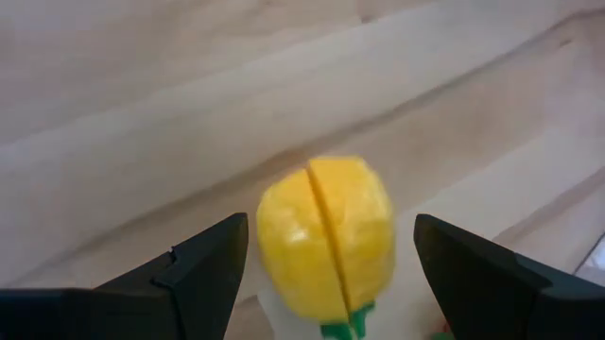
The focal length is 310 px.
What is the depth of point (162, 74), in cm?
10.7
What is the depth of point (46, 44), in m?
0.095
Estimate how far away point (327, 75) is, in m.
0.128
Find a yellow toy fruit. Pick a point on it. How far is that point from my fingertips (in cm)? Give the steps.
Where the fingertips would meet: at (333, 226), depth ≈ 11.0 cm
Yellow toy fruit: at (324, 215), depth ≈ 9.2 cm
Forward = object depth - fingertip depth = 9.2 - 11.0 = -1.8 cm
Right of the fingertips ≈ -0.4 cm
Down from the fingertips ≈ -0.6 cm
Distance = √(forward² + right² + down²) = √((-1.8)² + (-0.4)² + (-0.6)²) = 1.9 cm
